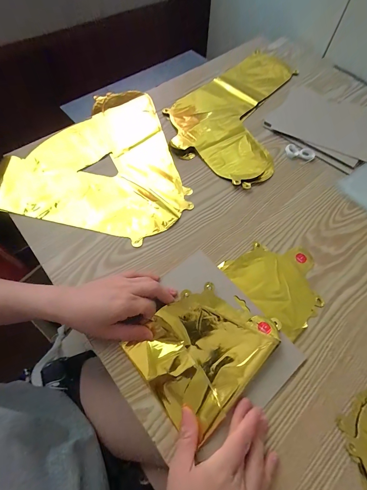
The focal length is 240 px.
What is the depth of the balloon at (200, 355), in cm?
29.1
